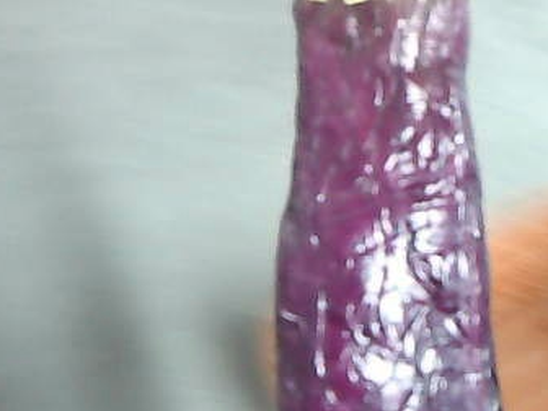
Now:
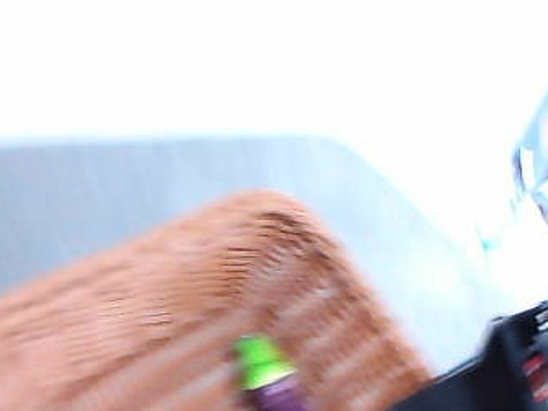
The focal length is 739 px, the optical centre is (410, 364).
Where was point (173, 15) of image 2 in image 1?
out of view
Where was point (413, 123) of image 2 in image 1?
out of view
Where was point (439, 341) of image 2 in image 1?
out of view
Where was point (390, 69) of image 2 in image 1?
out of view
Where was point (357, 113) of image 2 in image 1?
out of view
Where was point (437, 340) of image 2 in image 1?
out of view
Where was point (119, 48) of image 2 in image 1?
out of view
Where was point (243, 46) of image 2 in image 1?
out of view
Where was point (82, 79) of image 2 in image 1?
out of view
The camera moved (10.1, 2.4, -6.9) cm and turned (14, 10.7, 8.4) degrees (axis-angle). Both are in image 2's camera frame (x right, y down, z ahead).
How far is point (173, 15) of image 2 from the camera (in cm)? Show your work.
Match in image 1: out of view, so can't triangulate
Depth ≈ 79.0 cm
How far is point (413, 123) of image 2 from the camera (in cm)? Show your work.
Match in image 1: out of view, so can't triangulate
Depth ≈ 130.2 cm
